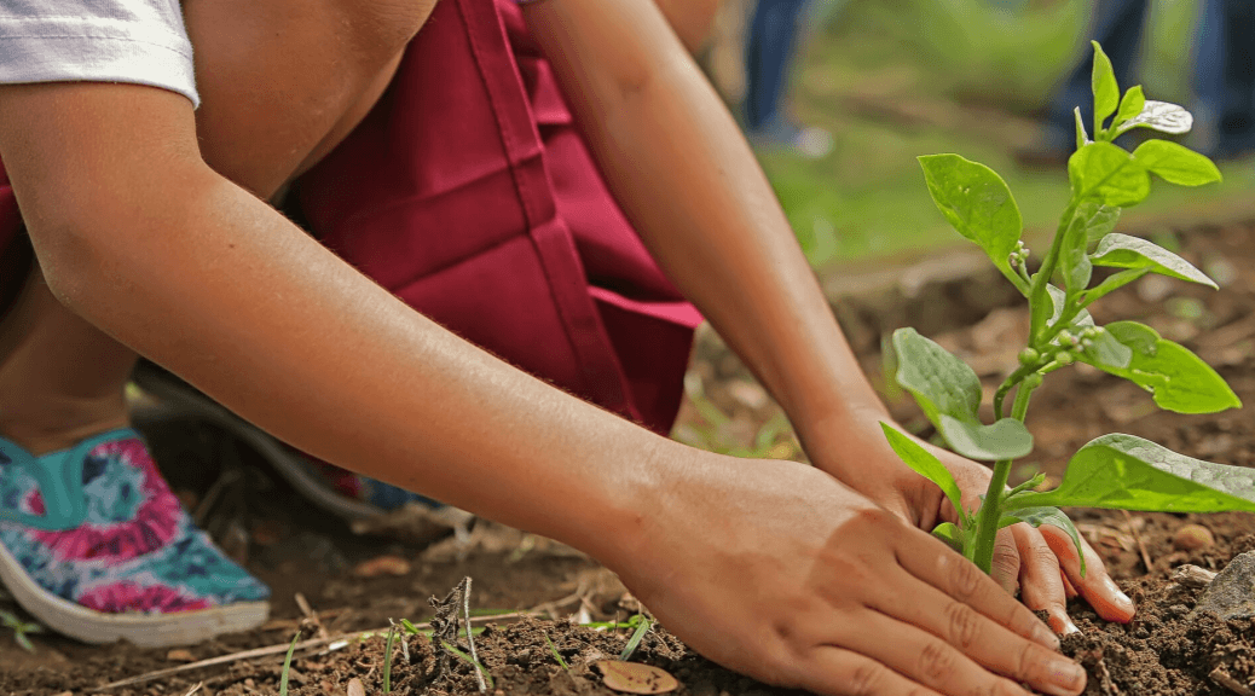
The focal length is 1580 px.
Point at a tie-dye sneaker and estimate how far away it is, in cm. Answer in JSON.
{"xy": [307, 470], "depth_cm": 84.9}
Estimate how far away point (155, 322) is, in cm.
52.6
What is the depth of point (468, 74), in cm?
72.9
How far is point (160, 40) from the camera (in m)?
0.531
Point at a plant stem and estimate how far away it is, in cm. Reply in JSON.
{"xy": [996, 488], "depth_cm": 54.0}
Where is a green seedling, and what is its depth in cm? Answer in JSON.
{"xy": [1071, 336], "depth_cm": 50.4}
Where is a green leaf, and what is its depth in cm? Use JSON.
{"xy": [954, 400], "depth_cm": 51.8}
